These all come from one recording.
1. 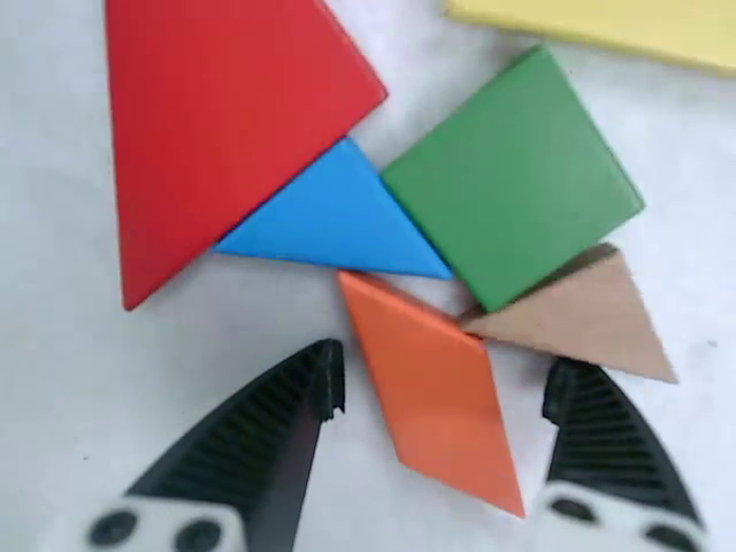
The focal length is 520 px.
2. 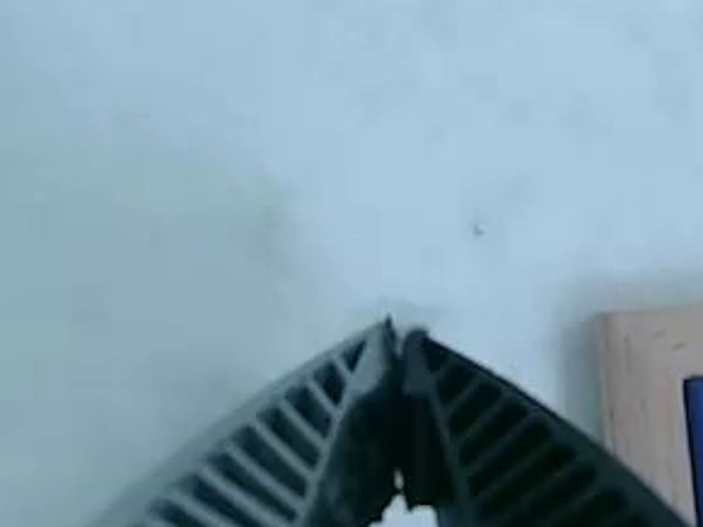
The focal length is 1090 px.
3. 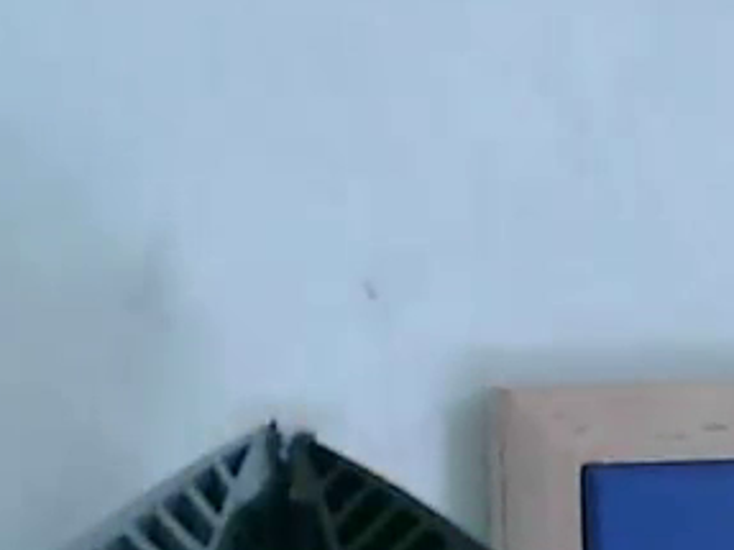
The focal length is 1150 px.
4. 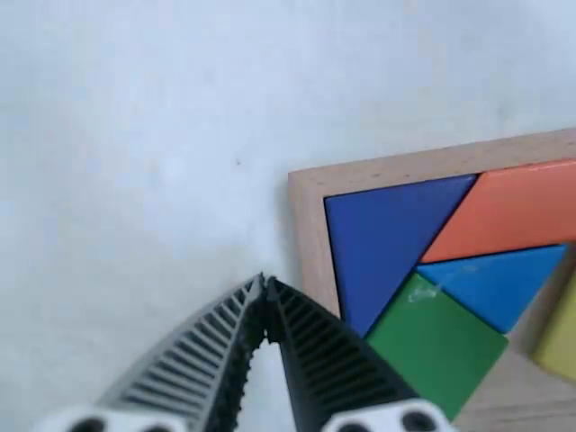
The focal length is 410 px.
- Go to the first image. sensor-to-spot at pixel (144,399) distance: 0.117 meters
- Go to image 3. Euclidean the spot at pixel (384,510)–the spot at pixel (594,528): 0.045 meters
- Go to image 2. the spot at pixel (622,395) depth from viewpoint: 0.152 meters
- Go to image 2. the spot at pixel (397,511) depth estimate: 0.158 meters
